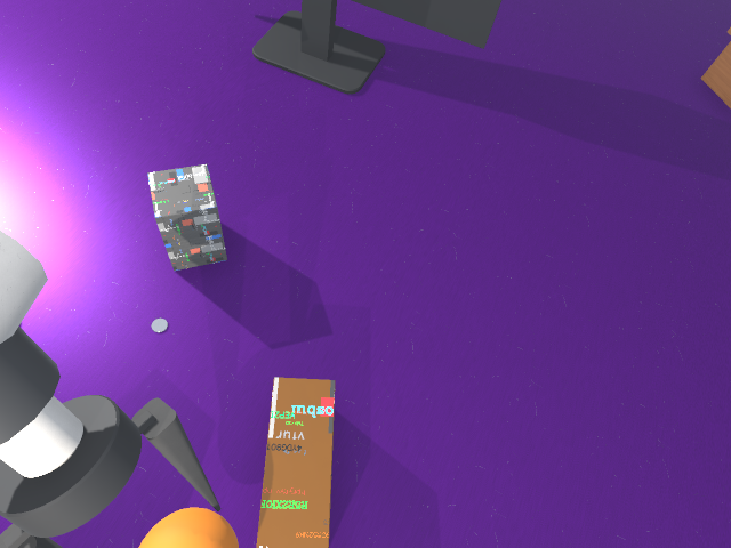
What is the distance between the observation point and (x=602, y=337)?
73.7cm

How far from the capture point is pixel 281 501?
0.489m

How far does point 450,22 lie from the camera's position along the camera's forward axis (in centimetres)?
84.2

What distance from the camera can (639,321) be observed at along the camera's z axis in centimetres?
75.9

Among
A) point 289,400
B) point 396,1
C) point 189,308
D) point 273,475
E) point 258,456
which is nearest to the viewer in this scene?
point 273,475

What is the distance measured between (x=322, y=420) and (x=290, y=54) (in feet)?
2.348

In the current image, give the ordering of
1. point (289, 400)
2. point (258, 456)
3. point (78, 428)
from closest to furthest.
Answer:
1. point (78, 428)
2. point (289, 400)
3. point (258, 456)

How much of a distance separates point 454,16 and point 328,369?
1.959ft

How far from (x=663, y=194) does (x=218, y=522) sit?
876 millimetres

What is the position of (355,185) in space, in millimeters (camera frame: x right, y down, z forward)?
(-16, -142, 828)

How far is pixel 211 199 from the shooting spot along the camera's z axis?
629 mm

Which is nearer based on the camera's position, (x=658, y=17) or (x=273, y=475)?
(x=273, y=475)

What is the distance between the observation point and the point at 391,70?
39.05 inches

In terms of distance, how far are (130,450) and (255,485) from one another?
0.279 m

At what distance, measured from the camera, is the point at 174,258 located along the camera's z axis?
0.682 m

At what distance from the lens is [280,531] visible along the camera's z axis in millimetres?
476

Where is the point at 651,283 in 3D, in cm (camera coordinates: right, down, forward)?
(44.4, 1.5, 79.9)

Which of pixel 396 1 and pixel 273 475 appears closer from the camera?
pixel 273 475

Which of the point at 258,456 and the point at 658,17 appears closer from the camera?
the point at 258,456

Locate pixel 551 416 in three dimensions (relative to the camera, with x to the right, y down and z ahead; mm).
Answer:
(240, 184, 665)

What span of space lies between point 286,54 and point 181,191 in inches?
18.15

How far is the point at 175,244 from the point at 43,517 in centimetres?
40.8

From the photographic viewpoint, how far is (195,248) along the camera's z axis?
26.70 inches
